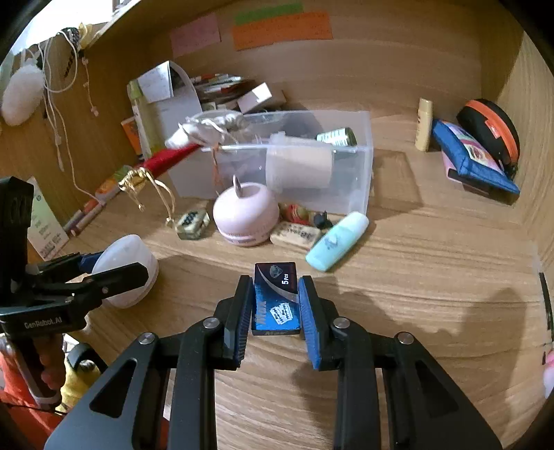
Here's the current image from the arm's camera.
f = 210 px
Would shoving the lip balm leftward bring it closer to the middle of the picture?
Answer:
yes
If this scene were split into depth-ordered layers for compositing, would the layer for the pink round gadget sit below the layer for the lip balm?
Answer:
no
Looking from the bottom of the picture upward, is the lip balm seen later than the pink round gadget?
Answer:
yes
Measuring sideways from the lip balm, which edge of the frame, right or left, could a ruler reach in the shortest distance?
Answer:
right
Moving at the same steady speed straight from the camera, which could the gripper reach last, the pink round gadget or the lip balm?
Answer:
the lip balm
